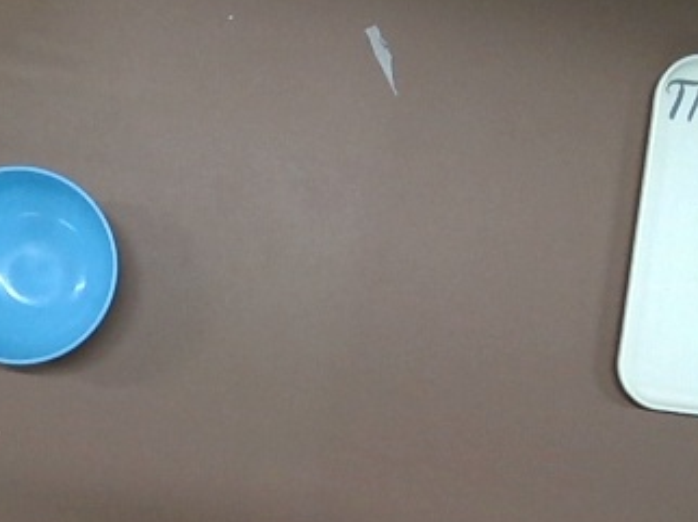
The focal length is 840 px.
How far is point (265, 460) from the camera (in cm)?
62.7
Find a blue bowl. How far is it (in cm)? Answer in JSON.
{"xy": [18, 252], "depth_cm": 60.5}
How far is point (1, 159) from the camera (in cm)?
61.8
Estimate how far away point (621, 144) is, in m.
0.623
